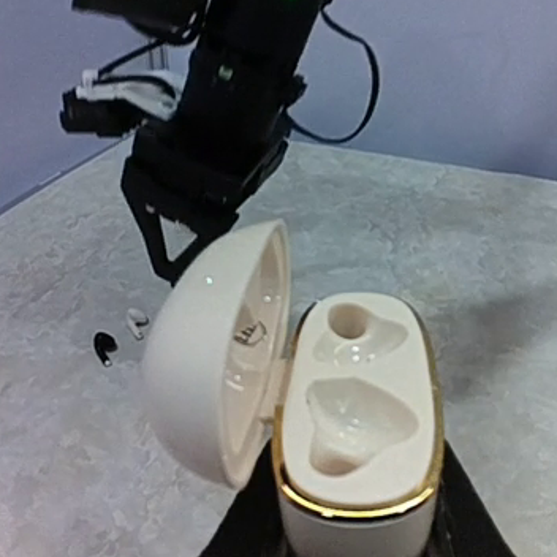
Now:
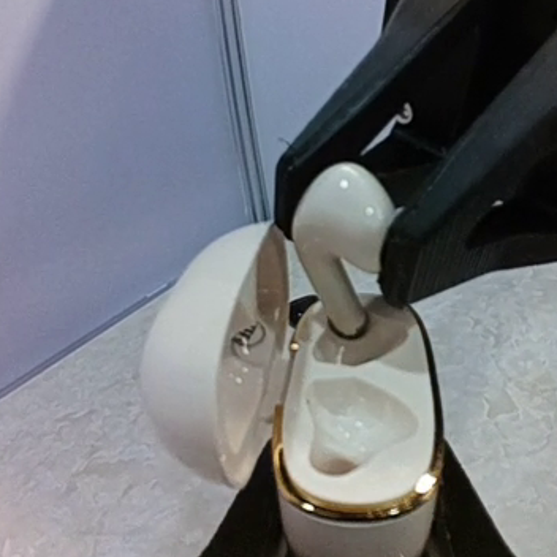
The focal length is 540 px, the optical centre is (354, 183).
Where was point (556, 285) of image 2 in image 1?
[459, 196]
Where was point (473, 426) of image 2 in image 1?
hidden
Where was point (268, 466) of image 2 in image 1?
on the gripper
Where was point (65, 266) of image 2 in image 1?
out of view
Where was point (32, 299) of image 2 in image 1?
out of view
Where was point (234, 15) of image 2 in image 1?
out of view
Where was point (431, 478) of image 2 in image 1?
on the gripper
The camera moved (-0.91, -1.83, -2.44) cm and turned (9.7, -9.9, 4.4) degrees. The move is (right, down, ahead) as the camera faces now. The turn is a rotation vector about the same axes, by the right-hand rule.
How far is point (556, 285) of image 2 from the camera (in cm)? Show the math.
In image 1: (459, 196)
Lens distortion: too large to triangulate
Depth ≈ 64.2 cm
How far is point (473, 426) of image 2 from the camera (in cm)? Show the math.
In image 1: hidden, so can't triangulate
Depth ≈ 42.9 cm
